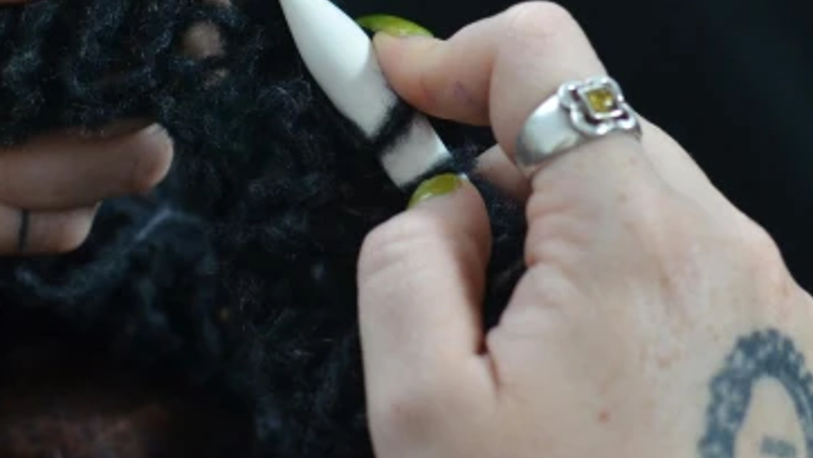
Operator: Judging from the image, how far is the silver ring at (573,120) from the white knitting needle at (355,77)? (Unit: centimetres)
Robot: The direct distance between the silver ring at (573,120) and the white knitting needle at (355,77) works out to 5.3 cm.
Operator: Measure the silver ring for me, longest side. (Unit: centimetres)
Robot: The longest side of the silver ring is approximately 2.4 cm.
